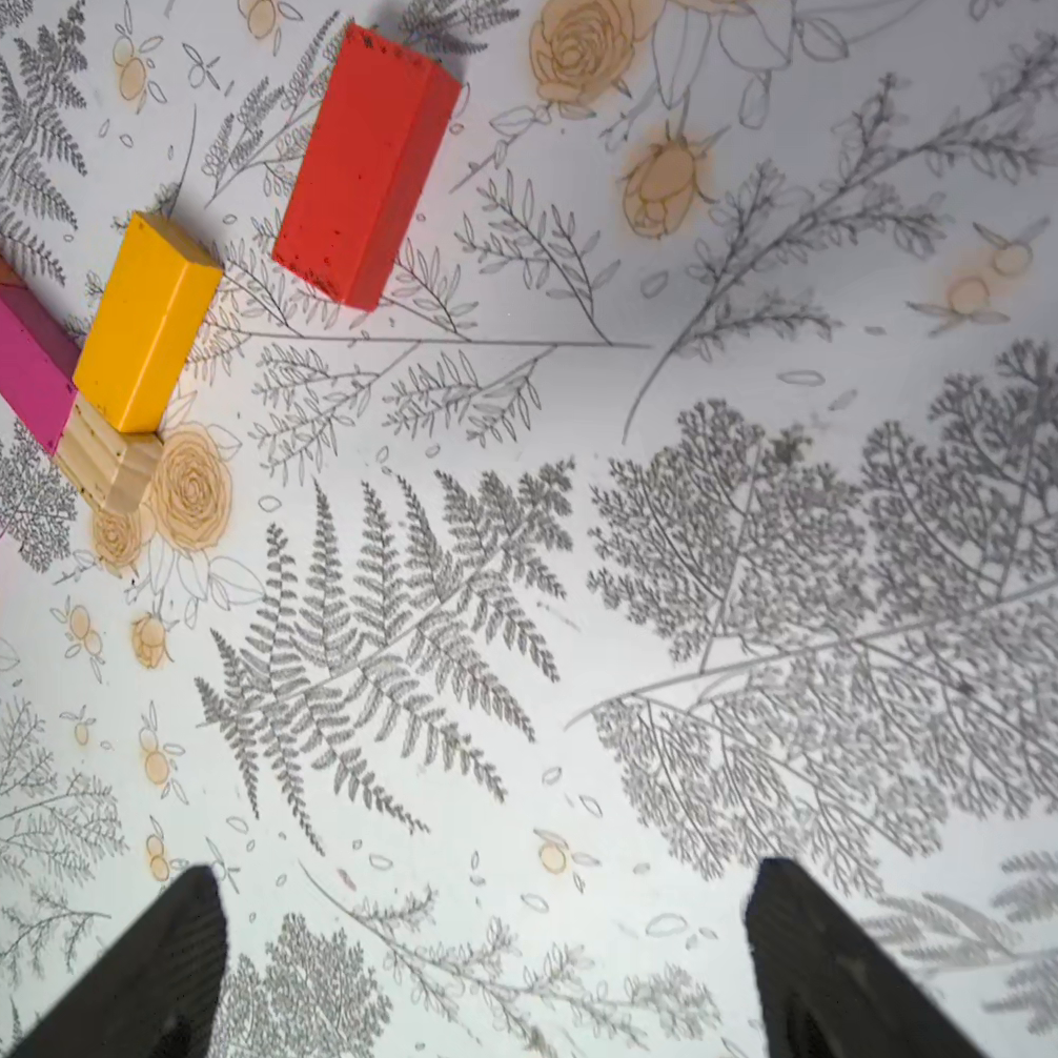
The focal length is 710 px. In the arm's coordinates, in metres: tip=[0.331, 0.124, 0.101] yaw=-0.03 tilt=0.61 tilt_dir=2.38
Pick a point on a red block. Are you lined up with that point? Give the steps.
Red block: pixel (391, 97)
Spot straight below the gripper: (653, 694)
Gap right in the image ≈ -0.065 m
Gap up in the image ≈ 0.138 m
Image right, in the arm's axes = (cos(yaw), sin(yaw)) = (cos(-0.03), sin(-0.03)) = (1.000, -0.030)
Image up, in the arm's axes = (-sin(yaw), cos(yaw)) = (0.030, 1.000)
Move = gap right × image right + gap up × image up = -0.065 × (1.000, -0.030) + 0.138 × (0.030, 1.000) = (-0.061, 0.140) m
New position = tip + move = (0.331, 0.124) + (-0.061, 0.140) = (0.270, 0.264) m
Distance to move = √((-0.061)² + 0.140²) = 0.153 m
Lined up (within 0.02 m)? 0.153 ≥ 0.02, so no
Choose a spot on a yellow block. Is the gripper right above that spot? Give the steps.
Yellow block: pixel (167, 272)
Spot straight below the gripper: (653, 694)
Gap right in the image ≈ -0.149 m
Gap up in the image ≈ 0.106 m
Image right, in the arm's axes = (cos(yaw), sin(yaw)) = (cos(-0.03), sin(-0.03)) = (1.000, -0.030)
Image up, in the arm's axes = (-sin(yaw), cos(yaw)) = (0.030, 1.000)
Move = gap right × image right + gap up × image up = -0.149 × (1.000, -0.030) + 0.106 × (0.030, 1.000) = (-0.146, 0.110) m
New position = tip + move = (0.331, 0.124) + (-0.146, 0.110) = (0.185, 0.234) m
Distance to move = √((-0.146)² + 0.110²) = 0.183 m
Lined up (within 0.02 m)? 0.183 ≥ 0.02, so no
